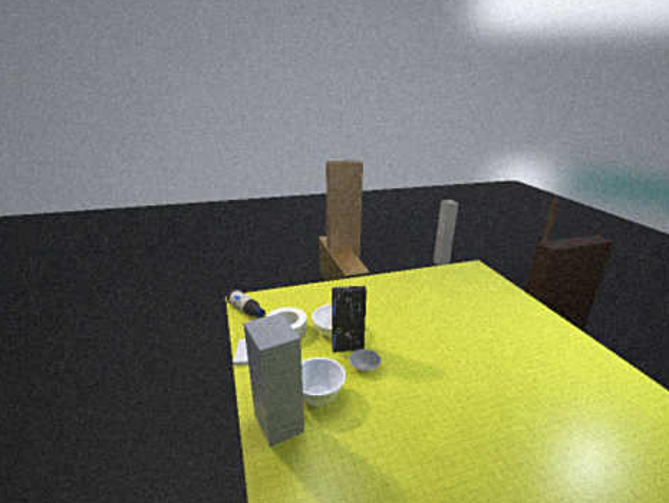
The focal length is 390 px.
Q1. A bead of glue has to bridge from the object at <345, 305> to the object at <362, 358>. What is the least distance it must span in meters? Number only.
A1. 0.022

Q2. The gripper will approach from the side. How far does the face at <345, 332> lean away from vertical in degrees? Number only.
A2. 0

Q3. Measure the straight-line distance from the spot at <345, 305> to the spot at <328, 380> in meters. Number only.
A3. 0.190

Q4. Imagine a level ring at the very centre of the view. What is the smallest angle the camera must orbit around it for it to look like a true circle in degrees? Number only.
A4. 66

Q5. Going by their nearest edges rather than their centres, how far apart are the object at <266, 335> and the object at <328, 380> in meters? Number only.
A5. 0.011

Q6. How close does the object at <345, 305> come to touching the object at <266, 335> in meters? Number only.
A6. 0.206

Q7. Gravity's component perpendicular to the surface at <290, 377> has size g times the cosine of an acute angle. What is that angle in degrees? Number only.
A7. 90

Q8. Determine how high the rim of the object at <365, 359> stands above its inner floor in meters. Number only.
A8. 0.019

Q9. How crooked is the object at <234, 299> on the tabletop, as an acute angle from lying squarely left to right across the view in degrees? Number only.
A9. 43

